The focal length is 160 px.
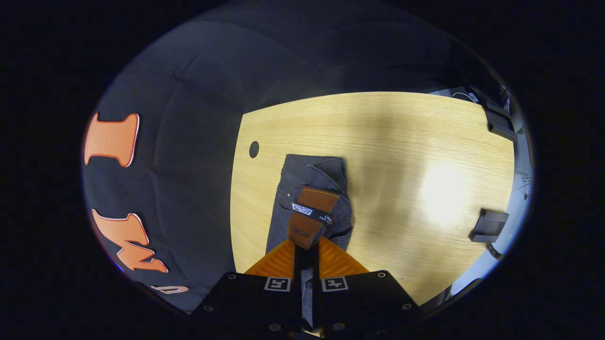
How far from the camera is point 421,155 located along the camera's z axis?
0.184 m

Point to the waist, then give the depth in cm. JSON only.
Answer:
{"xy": [314, 208], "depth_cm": 13.5}

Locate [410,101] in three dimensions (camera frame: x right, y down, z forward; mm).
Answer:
(188, -145, 189)

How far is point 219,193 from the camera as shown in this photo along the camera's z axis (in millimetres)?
482

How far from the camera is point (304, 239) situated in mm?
122

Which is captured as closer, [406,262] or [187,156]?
[406,262]

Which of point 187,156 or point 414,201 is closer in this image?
point 414,201

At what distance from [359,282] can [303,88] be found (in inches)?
27.02

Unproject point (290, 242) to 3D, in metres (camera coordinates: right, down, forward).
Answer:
(-0.012, 0.071, 0.126)

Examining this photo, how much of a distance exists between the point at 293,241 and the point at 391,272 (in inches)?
8.70

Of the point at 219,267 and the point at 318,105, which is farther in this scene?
the point at 219,267

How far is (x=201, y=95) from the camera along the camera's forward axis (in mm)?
331

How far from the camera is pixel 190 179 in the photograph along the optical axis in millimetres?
376

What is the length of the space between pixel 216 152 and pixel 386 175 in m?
0.498

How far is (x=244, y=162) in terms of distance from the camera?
1.540 feet

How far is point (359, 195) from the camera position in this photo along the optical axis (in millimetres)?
245

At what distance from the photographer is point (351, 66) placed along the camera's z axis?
46.2 cm

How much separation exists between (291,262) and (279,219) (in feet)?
0.851
